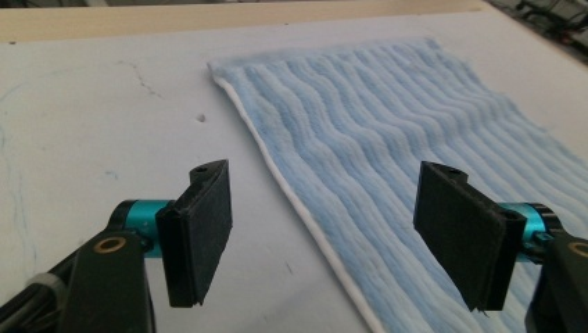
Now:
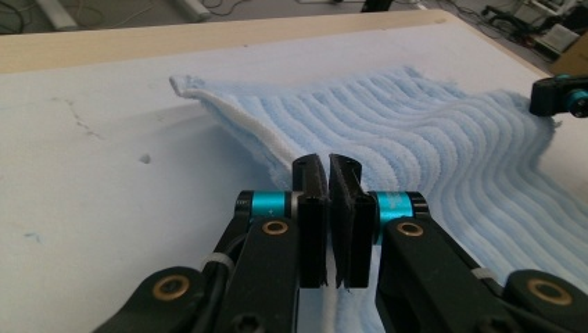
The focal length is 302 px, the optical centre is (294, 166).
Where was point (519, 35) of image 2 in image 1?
[556, 31]
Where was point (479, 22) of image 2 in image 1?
[513, 17]
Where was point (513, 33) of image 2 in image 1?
[549, 30]
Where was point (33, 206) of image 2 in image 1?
[110, 150]
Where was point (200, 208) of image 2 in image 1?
[251, 163]
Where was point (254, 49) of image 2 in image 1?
[294, 27]
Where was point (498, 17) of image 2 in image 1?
[534, 12]
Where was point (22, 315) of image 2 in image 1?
hidden
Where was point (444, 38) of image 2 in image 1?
[479, 25]
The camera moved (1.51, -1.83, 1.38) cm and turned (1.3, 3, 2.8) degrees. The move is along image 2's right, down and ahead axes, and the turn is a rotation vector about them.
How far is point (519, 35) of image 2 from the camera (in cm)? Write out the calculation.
In image 1: (556, 31)
Lens distortion: small
Corrected for the turn = (556, 31) rotated by (-1.3, -3, -2.8) degrees = (521, 33)
Disparity in x = 521 - 519 = 2 px, too small to triangulate
Depth: about 280.6 cm
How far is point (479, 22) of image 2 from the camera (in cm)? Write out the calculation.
In image 1: (513, 17)
Lens distortion: small
Corrected for the turn = (513, 17) rotated by (-1.3, -3, -2.8) degrees = (481, 21)
Disparity in x = 481 - 479 = 2 px, too small to triangulate
Depth: about 280.4 cm
